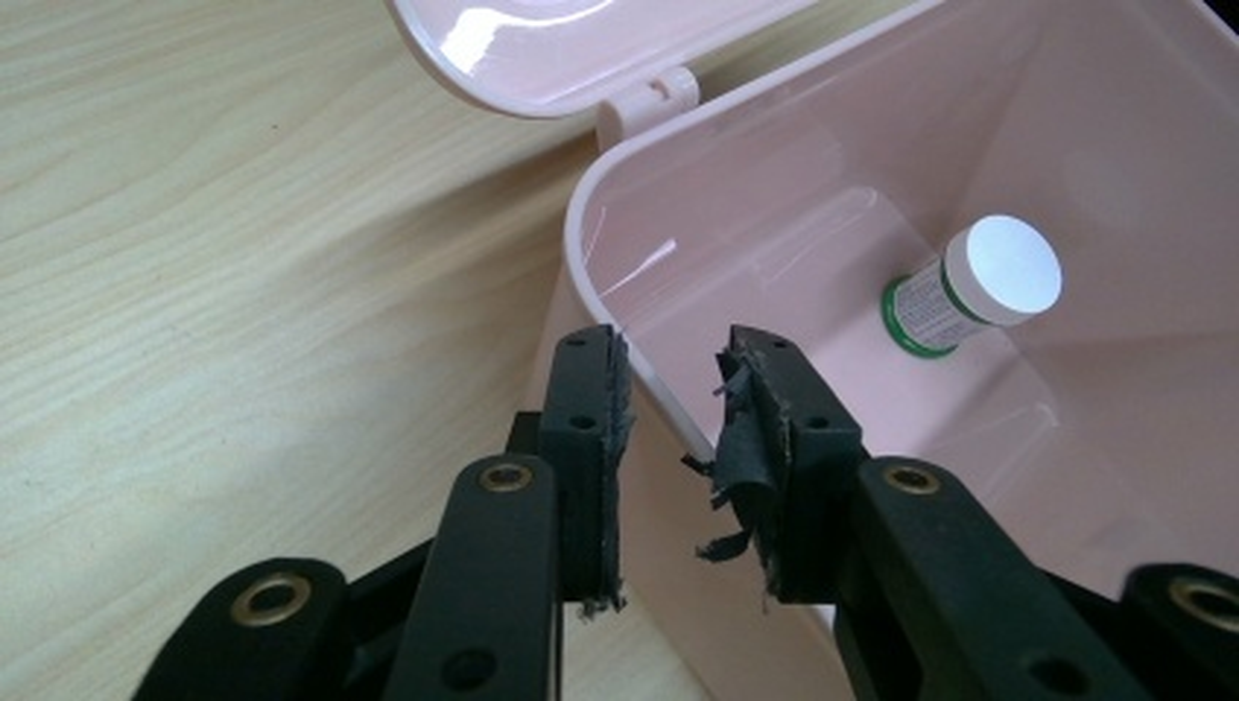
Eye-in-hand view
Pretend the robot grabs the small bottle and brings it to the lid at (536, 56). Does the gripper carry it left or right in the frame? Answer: left
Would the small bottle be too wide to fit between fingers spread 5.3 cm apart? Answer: no
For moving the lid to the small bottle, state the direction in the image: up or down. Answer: down
